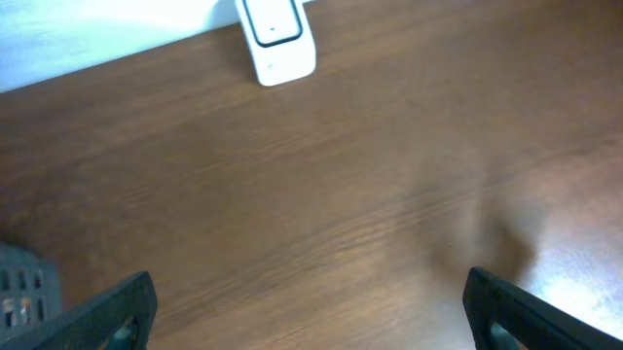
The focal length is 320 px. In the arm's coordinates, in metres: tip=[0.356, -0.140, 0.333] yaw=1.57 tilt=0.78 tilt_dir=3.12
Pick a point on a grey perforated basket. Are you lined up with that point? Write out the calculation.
Grey perforated basket: at (29, 277)
Spot straight below the gripper: (304, 281)
Offset right in the image ≈ -0.308 m
Offset up in the image ≈ 0.000 m
Image right, in the arm's axes = (cos(yaw), sin(yaw)) = (cos(1.57), sin(1.57)) = (0.001, 1.000)
Image up, in the arm's axes = (-sin(yaw), cos(yaw)) = (-1.000, 0.001)
Move = offset right × image right + offset up × image up = -0.308 × (0.001, 1.000) + 0.000 × (-1.000, 0.001) = (0.000, -0.308) m
Goal = tip + move = (0.356, -0.140) + (0.000, -0.308) = (0.356, -0.448) m
Length of the move = √(0.000² + (-0.308)²) = 0.308 m
Lined up (within 0.02 m)? 0.308 ≥ 0.02, so no
